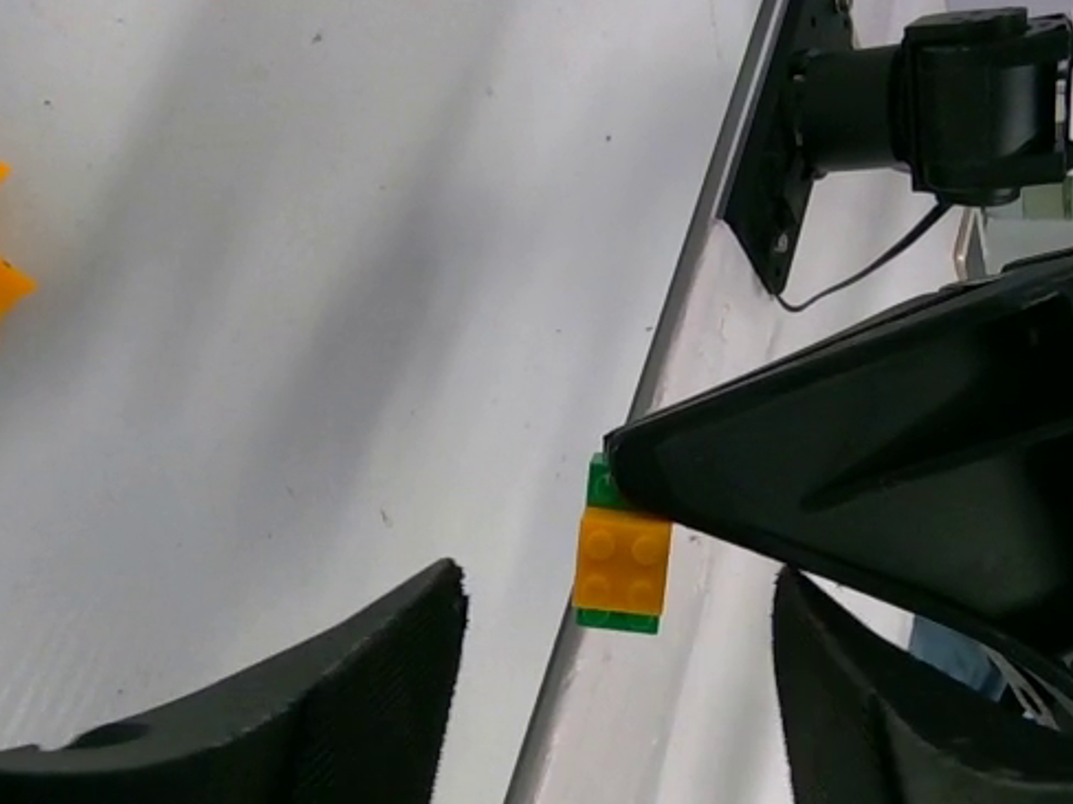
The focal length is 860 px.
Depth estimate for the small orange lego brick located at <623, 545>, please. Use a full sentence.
The photo places the small orange lego brick located at <623, 545> at a depth of 14.7 cm.
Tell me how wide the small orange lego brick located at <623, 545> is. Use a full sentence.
Edge to edge, the small orange lego brick located at <623, 545> spans 1.5 cm.
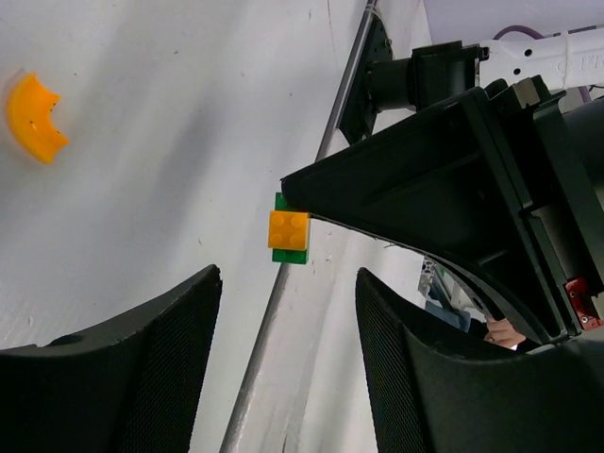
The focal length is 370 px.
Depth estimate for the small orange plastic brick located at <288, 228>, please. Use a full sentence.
The photo places the small orange plastic brick located at <288, 228> at a depth of 15.5 cm.
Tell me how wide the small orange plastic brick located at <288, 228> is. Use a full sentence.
Edge to edge, the small orange plastic brick located at <288, 228> spans 1.6 cm.
